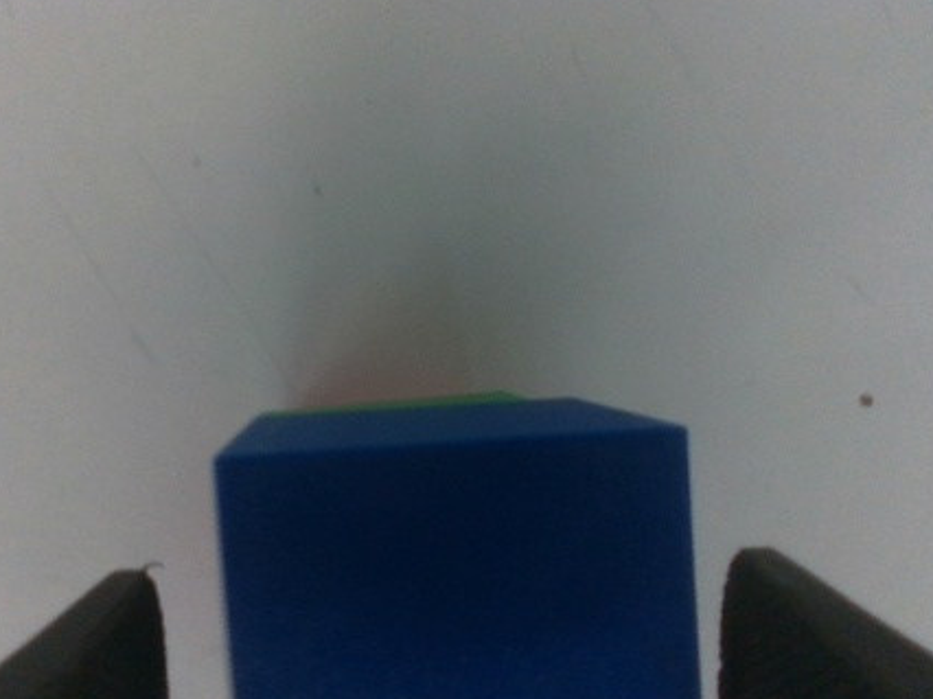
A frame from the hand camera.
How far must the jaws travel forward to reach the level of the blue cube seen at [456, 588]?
About 16 millimetres along the axis.
